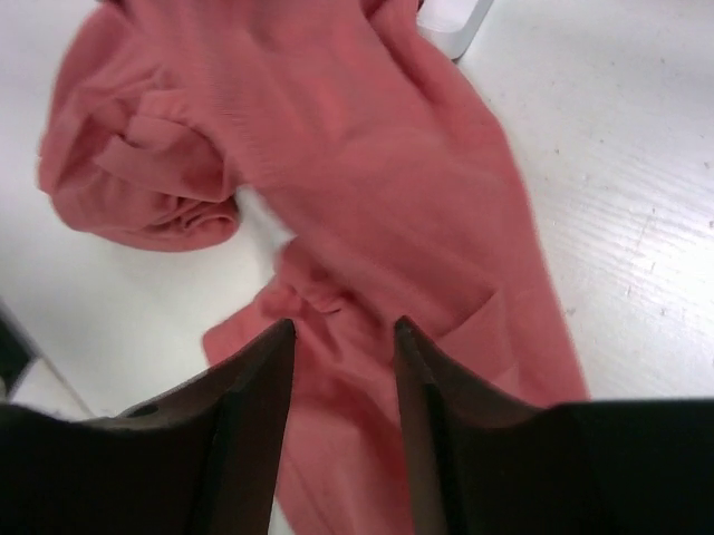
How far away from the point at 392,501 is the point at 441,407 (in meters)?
0.161

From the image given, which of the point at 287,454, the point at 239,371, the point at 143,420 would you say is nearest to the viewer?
the point at 143,420

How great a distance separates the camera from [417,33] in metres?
0.241

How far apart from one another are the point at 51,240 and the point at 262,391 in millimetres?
367

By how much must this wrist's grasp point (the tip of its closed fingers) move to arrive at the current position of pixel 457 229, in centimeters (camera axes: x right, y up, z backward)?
(5.1, 3.8, -5.5)

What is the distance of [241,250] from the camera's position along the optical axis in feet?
0.966

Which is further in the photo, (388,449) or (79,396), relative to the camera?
(79,396)

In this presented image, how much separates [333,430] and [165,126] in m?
0.199

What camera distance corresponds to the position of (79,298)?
348 mm

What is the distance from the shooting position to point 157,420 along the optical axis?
0.221ft

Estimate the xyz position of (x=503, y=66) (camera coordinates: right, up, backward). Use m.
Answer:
(0.082, 0.116, -0.247)

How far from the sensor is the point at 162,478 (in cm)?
5.3

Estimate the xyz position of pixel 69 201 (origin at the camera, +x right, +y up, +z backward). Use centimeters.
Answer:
(-18.1, 4.4, -27.3)

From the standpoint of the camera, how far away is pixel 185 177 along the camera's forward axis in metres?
0.257

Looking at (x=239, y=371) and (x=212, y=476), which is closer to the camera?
(x=212, y=476)

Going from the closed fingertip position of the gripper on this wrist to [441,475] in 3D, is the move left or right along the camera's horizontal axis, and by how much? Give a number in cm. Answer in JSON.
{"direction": "right", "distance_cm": 1.7}

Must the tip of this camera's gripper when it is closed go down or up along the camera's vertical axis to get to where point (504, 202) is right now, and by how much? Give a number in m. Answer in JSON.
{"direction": "up", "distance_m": 0.053}

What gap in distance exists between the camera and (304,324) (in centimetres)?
23.1

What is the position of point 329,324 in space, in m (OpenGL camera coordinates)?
(-0.015, -0.028, -0.225)

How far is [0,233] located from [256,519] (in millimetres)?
445

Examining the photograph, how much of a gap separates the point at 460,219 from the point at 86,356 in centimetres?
30.0

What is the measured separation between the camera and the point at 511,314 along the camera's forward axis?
20.1cm

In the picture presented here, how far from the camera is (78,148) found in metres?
0.284

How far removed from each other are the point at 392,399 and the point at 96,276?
0.872ft

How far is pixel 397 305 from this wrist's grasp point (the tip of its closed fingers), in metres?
0.057

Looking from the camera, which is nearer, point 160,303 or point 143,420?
point 143,420

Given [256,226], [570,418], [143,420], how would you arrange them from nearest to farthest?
[570,418] → [143,420] → [256,226]
